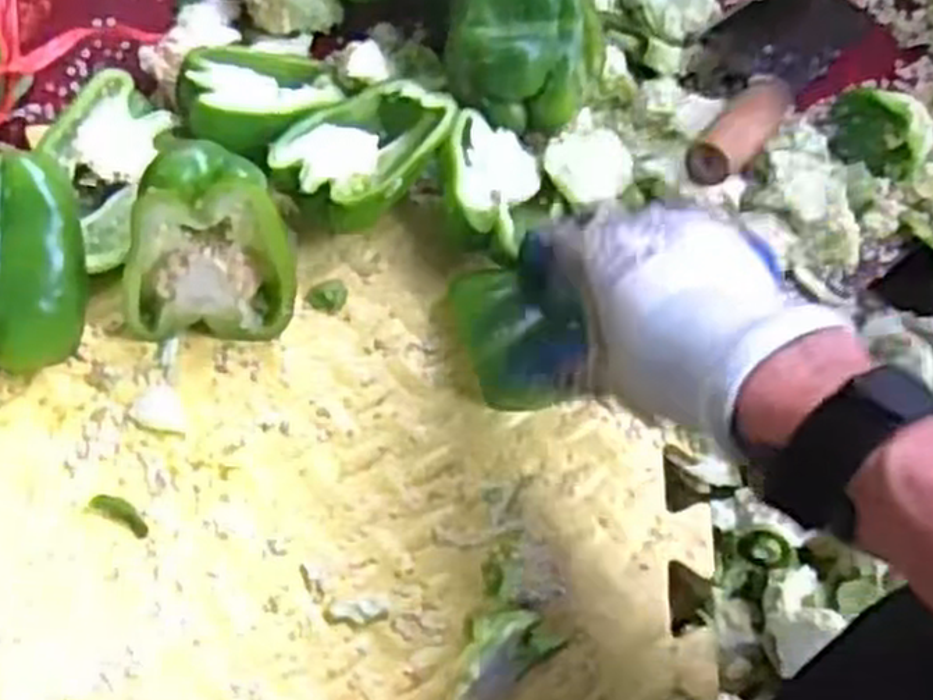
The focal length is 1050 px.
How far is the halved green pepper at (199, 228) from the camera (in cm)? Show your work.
Opposite edges: (209, 142), (209, 334)
Physical size: about 8.9 cm
Size in the image = 334 - 142 = 192 px
Distance from the camera = focal length * physical size / size in the image = 1050 * 8.9 / 192 = 48.7 cm
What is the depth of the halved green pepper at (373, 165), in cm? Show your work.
Opposite edges: (312, 220), (450, 95)
Physical size: about 9.5 cm
Size in the image = sqrt((450 - 312)^2 + (220 - 95)^2) = 186 px
Distance from the camera = focal length * physical size / size in the image = 1050 * 9.5 / 186 = 53.6 cm
